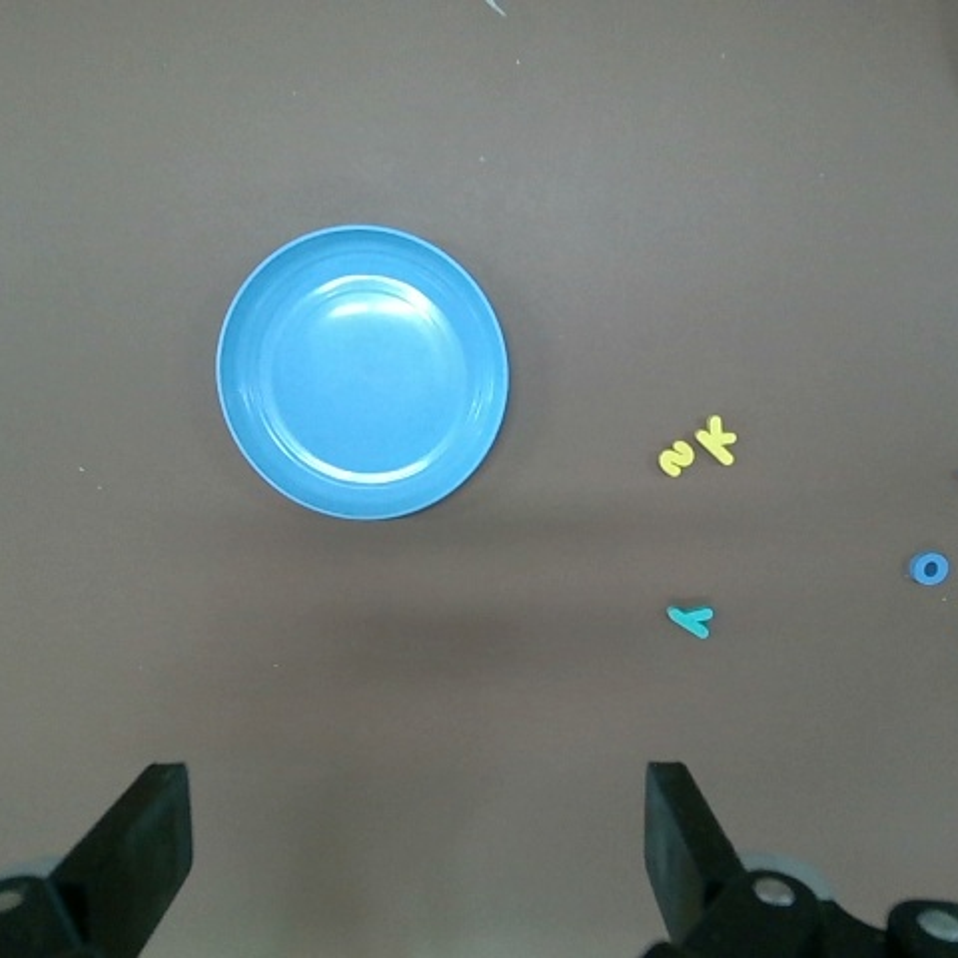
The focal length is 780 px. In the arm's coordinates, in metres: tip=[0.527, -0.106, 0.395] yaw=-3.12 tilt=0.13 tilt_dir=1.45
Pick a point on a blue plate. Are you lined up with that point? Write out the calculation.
Blue plate: pixel (364, 358)
Where the gripper would land: (464, 459)
Gap right in the picture ≈ -0.069 m
Gap up in the picture ≈ 0.069 m
Picture right, in the arm's axes = (cos(yaw), sin(yaw)) = (cos(-3.12), sin(-3.12)) = (-1.000, -0.022)
Picture up, in the arm's axes = (-sin(yaw), cos(yaw)) = (0.022, -1.000)
Move = gap right × picture right + gap up × picture up = -0.069 × (-1.000, -0.022) + 0.069 × (0.022, -1.000) = (0.071, -0.067) m
New position = tip + move = (0.527, -0.106) + (0.071, -0.067) = (0.598, -0.173) m
Length of the move = √(0.071² + (-0.067)²) = 0.098 m
Lined up (within 0.02 m)? 0.098 ≥ 0.02, so no
